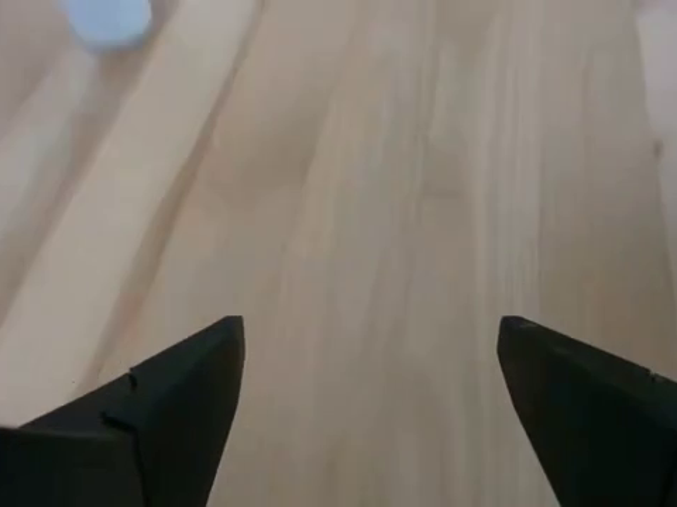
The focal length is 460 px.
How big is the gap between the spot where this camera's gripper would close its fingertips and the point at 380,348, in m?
0.05

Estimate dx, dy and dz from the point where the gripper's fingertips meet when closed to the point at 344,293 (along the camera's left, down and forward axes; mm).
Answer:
(5, -5, 58)

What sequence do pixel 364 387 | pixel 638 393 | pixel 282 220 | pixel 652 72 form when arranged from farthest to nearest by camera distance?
pixel 652 72 → pixel 282 220 → pixel 364 387 → pixel 638 393

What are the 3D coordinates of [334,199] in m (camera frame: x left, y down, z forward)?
(0.002, -0.022, 0.185)

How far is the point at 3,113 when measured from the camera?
0.684 feet

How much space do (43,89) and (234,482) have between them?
20.1 centimetres

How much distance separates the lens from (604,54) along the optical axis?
0.732 feet

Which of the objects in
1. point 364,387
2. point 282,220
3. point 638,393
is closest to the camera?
point 638,393

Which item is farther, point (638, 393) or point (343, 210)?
point (343, 210)

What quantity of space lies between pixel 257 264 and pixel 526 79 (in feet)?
0.50

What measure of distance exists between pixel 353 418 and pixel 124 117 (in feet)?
0.54

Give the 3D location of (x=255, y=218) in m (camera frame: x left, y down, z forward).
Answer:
(0.033, -0.014, 0.181)

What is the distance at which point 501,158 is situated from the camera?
19.5 cm

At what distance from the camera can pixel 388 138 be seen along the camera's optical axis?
0.655 ft

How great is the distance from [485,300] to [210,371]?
112 millimetres

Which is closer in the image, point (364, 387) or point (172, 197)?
point (364, 387)

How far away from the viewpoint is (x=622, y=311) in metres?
0.16

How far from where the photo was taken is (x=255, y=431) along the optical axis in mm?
145

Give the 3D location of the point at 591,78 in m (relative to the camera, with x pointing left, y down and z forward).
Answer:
(-0.117, -0.082, 0.216)

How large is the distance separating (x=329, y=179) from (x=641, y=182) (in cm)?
12.7

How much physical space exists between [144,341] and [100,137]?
10.1cm

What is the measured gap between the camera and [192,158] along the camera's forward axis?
19.5 cm

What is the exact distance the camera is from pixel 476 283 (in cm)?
16.9

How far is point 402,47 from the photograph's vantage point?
22.6 centimetres

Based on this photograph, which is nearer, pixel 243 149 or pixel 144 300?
pixel 144 300

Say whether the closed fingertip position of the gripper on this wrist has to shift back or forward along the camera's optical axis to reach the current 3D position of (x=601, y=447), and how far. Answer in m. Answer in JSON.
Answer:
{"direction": "back", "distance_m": 0.036}

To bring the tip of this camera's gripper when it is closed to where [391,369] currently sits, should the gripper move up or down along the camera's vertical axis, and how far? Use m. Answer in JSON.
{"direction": "down", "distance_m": 0.020}
